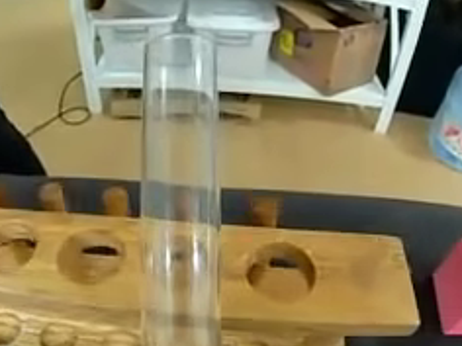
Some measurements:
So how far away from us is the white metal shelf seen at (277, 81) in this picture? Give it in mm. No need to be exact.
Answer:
1405 mm
